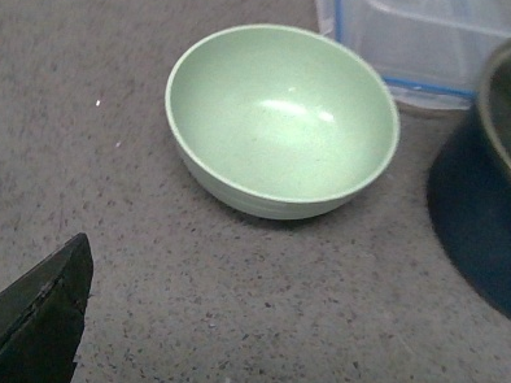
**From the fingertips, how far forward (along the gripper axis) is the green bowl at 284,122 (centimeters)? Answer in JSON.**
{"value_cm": 23.9}

